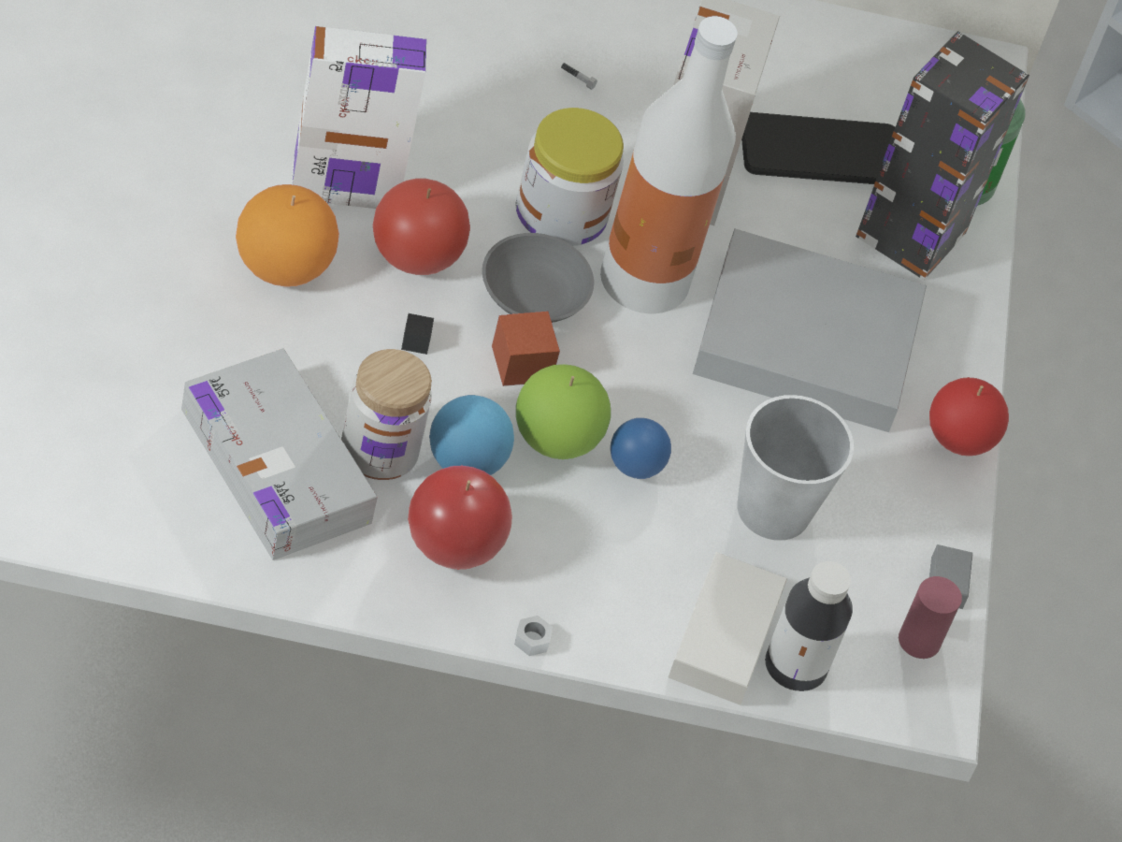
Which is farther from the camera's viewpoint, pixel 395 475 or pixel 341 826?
pixel 341 826

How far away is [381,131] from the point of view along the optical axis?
284.4 centimetres

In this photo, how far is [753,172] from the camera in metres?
3.01

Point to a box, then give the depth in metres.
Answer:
(279,453), 2.706 metres

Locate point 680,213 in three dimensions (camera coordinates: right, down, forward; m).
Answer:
(0.095, -0.166, 2.802)

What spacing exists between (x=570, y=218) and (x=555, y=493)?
256mm

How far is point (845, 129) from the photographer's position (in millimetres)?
3056

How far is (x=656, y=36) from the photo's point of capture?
3096mm

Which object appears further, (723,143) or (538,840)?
(538,840)

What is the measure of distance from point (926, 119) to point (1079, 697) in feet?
3.68

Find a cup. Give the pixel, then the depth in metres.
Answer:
(790, 464), 2.801 metres

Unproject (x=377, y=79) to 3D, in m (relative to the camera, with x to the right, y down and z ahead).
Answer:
(-0.147, -0.273, 2.795)

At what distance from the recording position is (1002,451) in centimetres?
398.9

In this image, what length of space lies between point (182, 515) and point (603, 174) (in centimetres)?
45.7

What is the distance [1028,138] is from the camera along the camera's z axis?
14.090 feet

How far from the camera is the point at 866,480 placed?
2.83 metres

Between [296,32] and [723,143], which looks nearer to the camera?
[723,143]

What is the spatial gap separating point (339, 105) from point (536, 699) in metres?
1.03

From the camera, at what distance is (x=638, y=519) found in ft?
9.10
